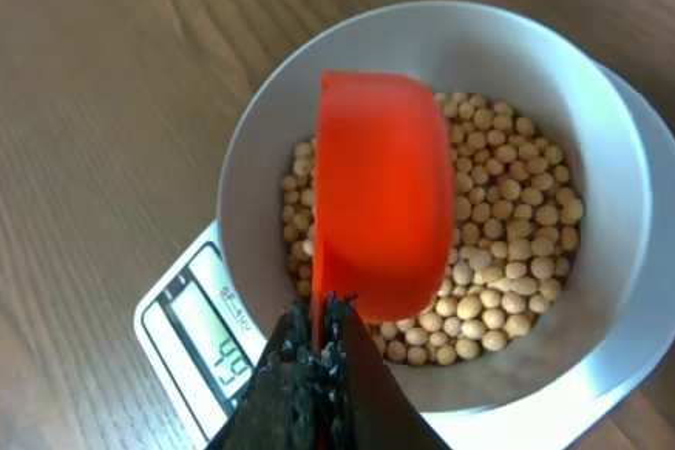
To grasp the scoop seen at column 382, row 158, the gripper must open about 3 cm.
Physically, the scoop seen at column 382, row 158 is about 6 cm in length.
